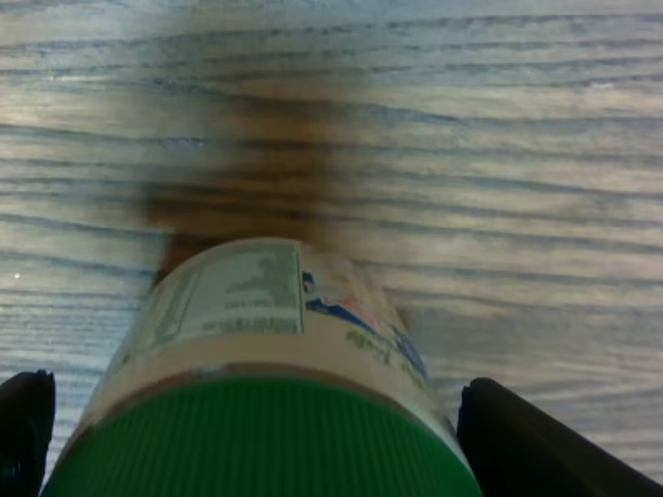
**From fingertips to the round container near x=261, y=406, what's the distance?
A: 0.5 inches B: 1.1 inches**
B

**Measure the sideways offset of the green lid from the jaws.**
left: 0.1 inches

